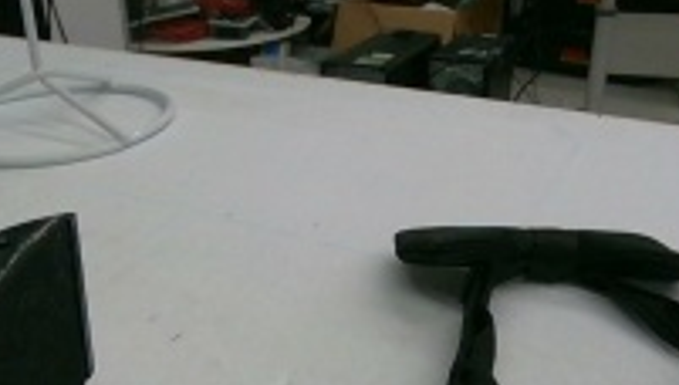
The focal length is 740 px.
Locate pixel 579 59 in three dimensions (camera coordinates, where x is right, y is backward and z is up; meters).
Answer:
(0.907, -2.845, 0.505)

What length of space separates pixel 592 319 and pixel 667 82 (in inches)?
114.04

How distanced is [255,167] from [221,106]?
105mm

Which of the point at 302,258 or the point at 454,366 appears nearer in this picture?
the point at 454,366

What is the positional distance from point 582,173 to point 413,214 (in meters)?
0.091

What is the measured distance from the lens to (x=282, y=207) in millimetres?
315

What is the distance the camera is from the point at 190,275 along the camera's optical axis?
262mm

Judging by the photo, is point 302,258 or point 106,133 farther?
point 106,133

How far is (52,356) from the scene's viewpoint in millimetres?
89

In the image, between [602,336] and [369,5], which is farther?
[369,5]

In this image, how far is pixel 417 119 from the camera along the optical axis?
419mm

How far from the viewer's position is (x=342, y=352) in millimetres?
220

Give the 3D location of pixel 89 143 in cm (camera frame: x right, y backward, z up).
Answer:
(-13.5, -39.3, 2.6)

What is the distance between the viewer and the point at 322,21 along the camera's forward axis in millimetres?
3276

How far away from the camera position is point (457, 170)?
13.74 inches

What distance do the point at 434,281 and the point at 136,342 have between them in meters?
0.103

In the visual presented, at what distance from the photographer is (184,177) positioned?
0.348 m
